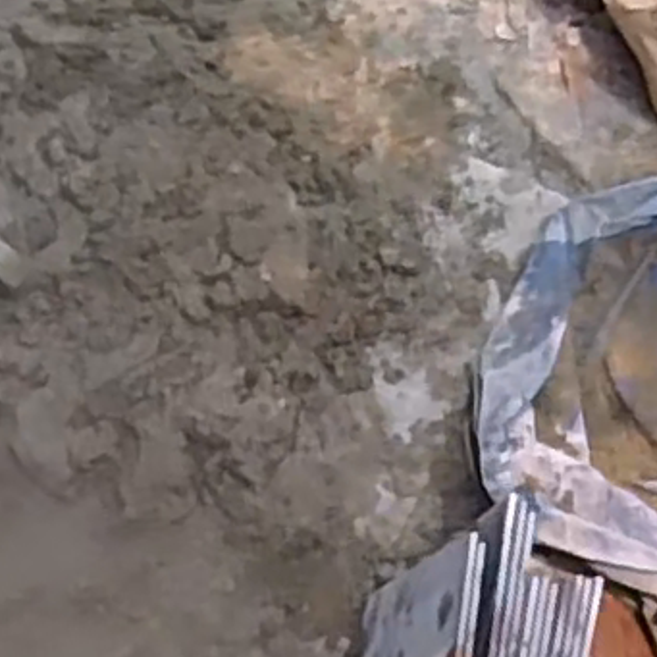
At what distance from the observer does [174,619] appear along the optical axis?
1.499 m

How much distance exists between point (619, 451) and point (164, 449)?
0.578 metres

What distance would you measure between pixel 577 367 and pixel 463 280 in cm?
19.4

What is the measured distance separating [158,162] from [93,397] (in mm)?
324

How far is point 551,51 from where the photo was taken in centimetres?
175.1

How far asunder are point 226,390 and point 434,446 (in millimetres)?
285

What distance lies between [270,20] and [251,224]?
1.312ft

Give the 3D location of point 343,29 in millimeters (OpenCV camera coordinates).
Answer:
(25, -440, 1789)

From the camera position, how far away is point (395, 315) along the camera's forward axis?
1.622m

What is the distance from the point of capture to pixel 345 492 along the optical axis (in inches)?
60.85

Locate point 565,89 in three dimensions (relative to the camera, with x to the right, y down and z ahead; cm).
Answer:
(34.1, -34.2, 171.8)

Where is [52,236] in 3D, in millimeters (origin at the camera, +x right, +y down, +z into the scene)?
(-353, -118, 1574)

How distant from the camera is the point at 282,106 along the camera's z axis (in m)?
1.700

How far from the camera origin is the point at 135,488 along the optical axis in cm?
149.8

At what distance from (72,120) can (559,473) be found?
79.8cm

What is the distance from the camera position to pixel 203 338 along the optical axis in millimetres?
1513

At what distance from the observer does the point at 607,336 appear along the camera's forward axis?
1577 mm

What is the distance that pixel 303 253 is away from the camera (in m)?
1.594
